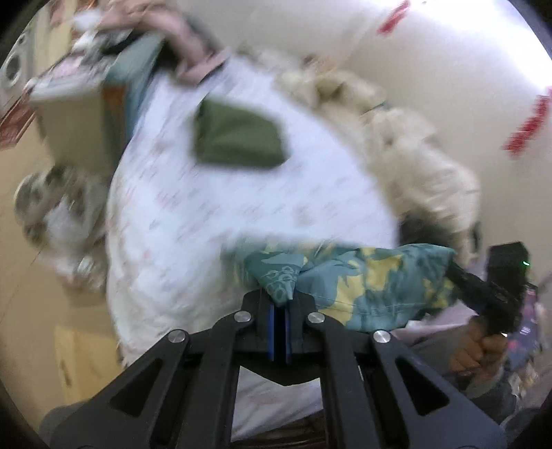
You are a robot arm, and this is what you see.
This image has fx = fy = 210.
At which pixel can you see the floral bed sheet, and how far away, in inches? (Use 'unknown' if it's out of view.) (242, 207), 18.9 inches
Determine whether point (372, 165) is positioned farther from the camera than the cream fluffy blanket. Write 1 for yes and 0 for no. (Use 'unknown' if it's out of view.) 1
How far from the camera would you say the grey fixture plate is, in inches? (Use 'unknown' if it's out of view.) unknown
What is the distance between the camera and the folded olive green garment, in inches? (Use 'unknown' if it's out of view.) 21.0
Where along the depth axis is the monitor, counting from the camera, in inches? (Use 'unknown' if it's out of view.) unknown
